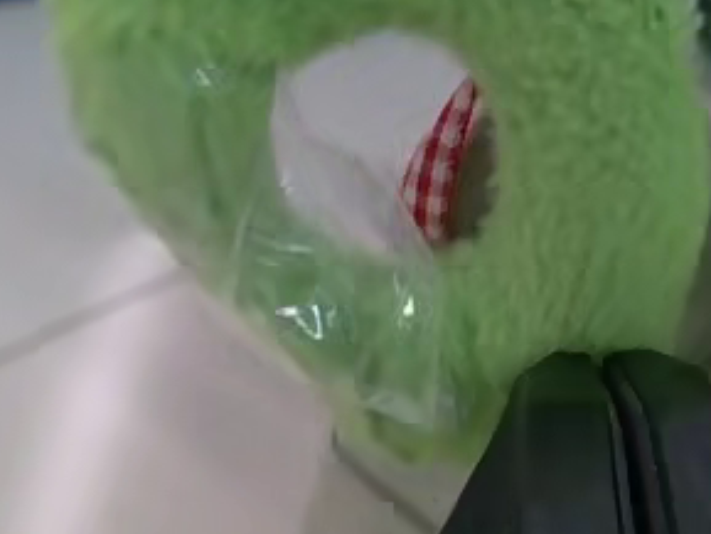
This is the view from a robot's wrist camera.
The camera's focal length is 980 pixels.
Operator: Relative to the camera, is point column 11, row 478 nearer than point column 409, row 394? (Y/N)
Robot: N
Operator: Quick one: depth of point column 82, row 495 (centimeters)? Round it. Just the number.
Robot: 23
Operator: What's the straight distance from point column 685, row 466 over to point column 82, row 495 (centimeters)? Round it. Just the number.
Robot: 19
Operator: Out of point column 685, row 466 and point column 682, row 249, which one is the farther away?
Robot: point column 682, row 249
